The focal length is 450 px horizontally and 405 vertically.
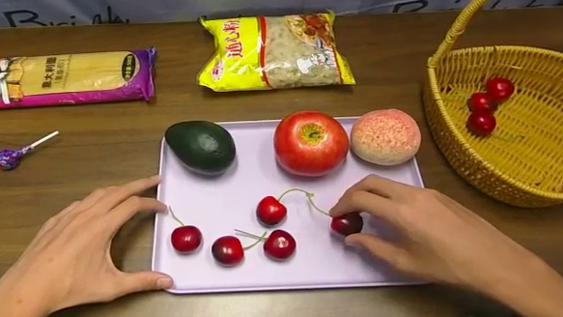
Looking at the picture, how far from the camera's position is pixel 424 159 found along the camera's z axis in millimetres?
565

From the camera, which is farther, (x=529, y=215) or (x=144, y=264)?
(x=529, y=215)

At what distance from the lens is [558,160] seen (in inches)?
22.85

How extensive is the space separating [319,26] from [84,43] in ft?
1.13

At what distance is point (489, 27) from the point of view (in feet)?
2.49

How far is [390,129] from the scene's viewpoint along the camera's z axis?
1.674ft

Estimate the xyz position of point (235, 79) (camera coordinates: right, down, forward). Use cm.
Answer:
(-6.1, -11.5, 58.3)

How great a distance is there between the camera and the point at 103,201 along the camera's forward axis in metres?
0.47

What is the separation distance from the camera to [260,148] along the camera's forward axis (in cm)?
56.8

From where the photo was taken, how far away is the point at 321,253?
0.52 metres

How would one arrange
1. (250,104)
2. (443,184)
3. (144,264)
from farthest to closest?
(250,104) > (443,184) > (144,264)

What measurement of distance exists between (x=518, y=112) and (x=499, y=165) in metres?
0.09

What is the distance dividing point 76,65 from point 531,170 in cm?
59.3

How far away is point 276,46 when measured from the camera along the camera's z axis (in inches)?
23.71

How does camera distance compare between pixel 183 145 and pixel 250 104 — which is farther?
pixel 250 104

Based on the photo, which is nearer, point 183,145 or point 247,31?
point 183,145

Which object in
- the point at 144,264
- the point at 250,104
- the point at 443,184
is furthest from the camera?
the point at 250,104

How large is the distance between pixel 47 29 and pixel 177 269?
1.514 feet

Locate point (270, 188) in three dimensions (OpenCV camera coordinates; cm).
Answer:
(-1.4, 3.8, 55.1)

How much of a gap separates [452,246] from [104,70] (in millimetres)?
469

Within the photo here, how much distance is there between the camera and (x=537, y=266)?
0.40 meters

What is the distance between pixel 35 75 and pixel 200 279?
0.37 metres

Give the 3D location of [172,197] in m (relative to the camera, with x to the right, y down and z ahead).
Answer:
(-0.127, 0.049, 0.532)
